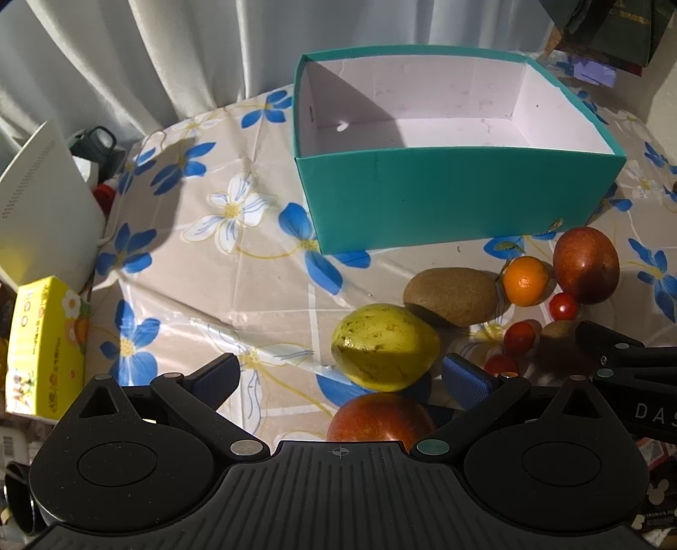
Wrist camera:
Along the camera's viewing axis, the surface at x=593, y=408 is 6.4 cm out.
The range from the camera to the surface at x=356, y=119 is 37.2 cm.
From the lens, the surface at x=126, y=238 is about 32.7 cm away.
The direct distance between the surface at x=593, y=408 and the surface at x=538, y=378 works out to 16.9 cm.
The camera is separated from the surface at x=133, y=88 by 36.7 cm.
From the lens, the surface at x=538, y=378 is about 20.5 cm away.
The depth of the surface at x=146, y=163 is 40.4 cm.
